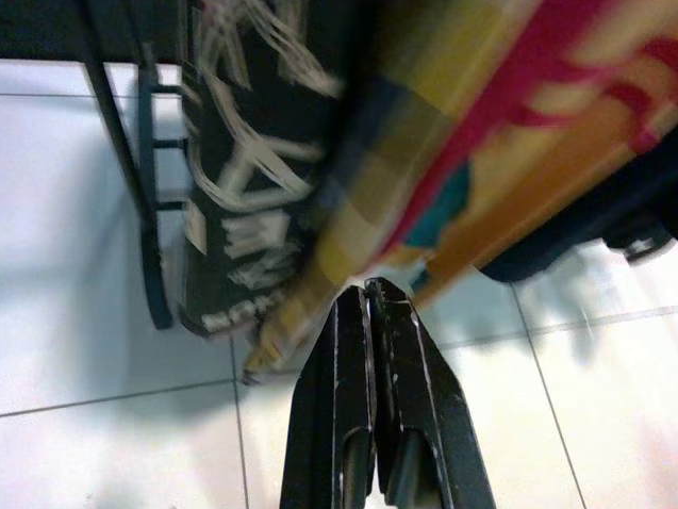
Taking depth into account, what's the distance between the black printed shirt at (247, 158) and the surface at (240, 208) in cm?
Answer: 3.3
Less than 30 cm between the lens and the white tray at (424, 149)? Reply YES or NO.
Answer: Not found
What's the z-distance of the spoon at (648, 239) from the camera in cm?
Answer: Not in this picture
